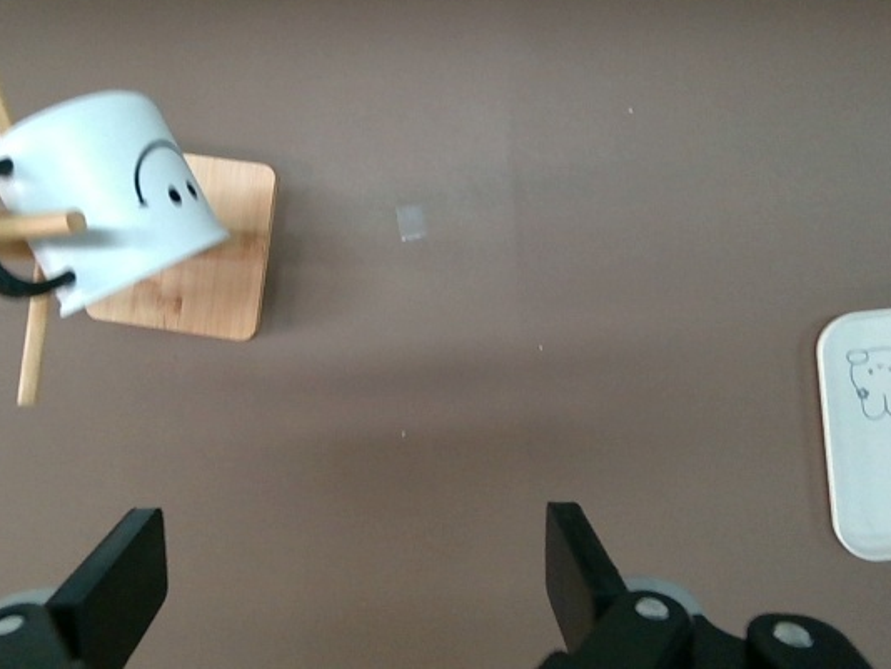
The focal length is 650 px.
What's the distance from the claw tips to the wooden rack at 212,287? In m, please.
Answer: About 0.443m
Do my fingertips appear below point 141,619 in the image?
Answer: No
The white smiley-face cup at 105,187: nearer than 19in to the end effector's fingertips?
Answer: Yes
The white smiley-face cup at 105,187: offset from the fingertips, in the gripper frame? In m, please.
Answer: Left: 0.129m / up: 0.091m / forward: 0.149m
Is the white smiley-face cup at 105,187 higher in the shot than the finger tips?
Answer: Yes
